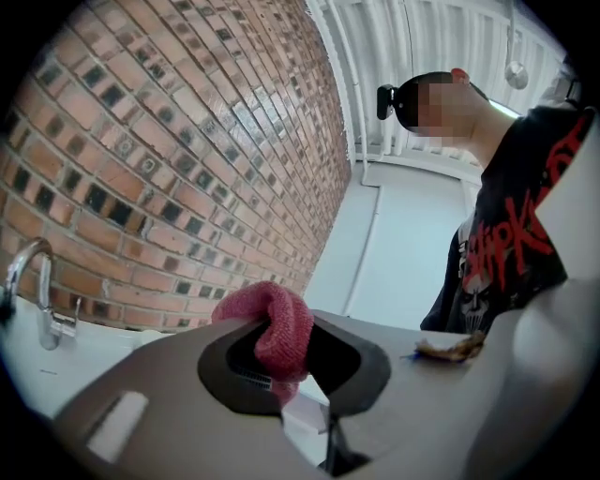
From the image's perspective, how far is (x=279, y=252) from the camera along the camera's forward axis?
0.743 m

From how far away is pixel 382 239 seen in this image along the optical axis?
1163 mm

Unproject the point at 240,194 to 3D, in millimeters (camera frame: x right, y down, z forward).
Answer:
(-210, -152, 448)

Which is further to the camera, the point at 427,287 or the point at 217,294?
the point at 427,287

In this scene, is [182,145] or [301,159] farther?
[301,159]

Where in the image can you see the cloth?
(277,331)

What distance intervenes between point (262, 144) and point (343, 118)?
3.322 ft

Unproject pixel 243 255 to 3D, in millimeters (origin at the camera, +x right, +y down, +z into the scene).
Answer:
(-232, 66, 533)

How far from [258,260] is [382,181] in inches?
60.22

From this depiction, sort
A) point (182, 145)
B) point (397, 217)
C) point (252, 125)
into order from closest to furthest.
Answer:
point (182, 145) → point (252, 125) → point (397, 217)

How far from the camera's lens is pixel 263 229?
596mm

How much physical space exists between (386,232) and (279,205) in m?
1.028

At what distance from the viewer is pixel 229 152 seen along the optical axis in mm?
363

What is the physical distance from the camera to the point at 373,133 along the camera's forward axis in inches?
53.61

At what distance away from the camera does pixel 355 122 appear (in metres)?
1.262

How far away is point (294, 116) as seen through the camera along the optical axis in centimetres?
53.5

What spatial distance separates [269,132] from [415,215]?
1.388 m

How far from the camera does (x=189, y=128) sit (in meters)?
0.244
